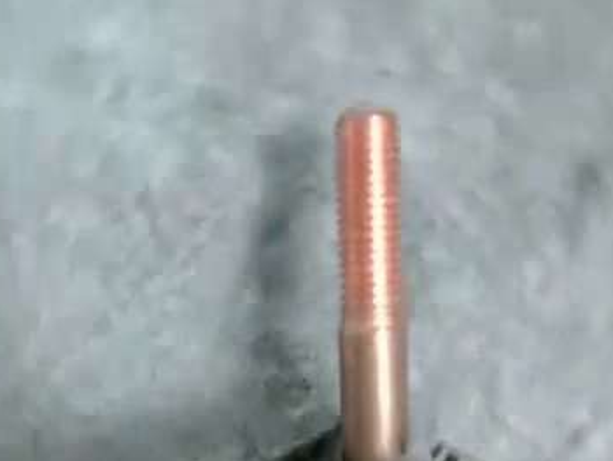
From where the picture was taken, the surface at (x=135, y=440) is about 16.6 cm away.
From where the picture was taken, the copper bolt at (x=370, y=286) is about 11.6 cm away.
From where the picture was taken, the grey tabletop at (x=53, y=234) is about 15.6 cm away.
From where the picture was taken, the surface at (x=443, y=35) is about 12.7 cm away.
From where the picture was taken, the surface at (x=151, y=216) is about 15.0 cm away.
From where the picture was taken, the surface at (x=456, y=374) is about 14.4 cm away.
